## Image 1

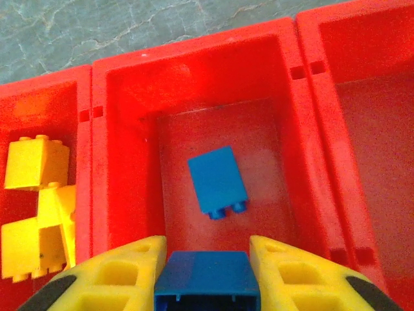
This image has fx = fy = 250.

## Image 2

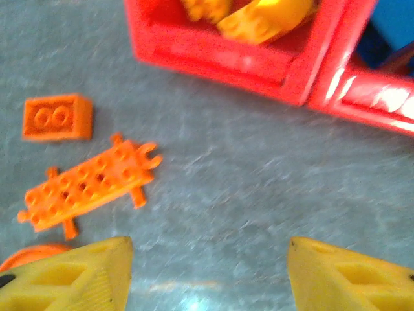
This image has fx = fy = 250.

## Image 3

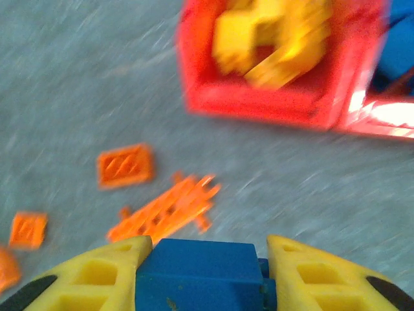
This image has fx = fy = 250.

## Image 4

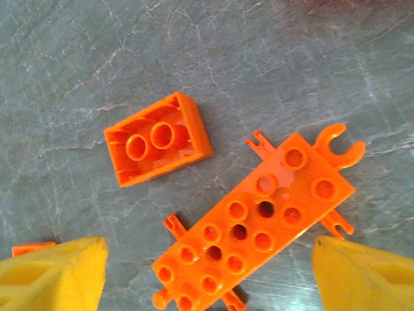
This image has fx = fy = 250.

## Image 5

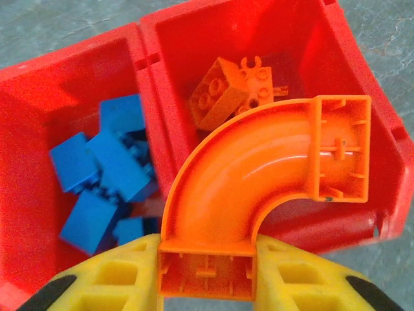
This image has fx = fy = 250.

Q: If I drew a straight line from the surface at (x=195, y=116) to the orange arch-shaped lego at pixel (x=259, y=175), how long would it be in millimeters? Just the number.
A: 132
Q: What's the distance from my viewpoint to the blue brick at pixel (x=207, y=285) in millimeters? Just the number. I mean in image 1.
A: 70
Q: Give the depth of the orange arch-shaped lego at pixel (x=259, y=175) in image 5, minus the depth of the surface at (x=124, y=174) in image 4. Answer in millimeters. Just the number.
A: -48
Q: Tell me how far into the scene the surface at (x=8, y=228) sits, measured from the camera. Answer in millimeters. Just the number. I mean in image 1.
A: 190
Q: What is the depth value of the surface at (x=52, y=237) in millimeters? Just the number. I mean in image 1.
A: 194
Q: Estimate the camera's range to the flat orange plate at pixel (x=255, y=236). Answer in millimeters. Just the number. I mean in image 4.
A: 106
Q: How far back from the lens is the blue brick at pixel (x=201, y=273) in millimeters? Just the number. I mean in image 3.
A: 72
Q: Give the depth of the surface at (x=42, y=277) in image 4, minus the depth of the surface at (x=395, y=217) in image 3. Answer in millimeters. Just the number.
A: -133
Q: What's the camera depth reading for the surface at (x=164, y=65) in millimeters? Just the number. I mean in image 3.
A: 273
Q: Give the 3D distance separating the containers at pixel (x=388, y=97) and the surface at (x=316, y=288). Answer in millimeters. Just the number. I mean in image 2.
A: 110
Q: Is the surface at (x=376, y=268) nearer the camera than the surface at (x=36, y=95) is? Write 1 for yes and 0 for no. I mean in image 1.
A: 1
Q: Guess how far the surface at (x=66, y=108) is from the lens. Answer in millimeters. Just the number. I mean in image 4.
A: 175
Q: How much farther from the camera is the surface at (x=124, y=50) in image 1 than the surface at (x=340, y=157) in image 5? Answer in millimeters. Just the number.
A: 169
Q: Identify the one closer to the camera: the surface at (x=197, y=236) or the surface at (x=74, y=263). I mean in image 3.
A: surface at (x=74, y=263)
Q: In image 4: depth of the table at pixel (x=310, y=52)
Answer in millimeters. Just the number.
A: 117
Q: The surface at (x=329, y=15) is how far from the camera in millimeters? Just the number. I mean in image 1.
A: 129
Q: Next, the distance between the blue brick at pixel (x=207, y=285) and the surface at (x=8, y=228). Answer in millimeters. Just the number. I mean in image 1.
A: 194
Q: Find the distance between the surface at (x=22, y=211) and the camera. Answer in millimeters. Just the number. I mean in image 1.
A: 209
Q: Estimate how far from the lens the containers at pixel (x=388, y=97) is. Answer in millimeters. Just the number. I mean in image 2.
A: 130
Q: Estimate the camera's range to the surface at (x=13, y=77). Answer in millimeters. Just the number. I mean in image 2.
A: 234
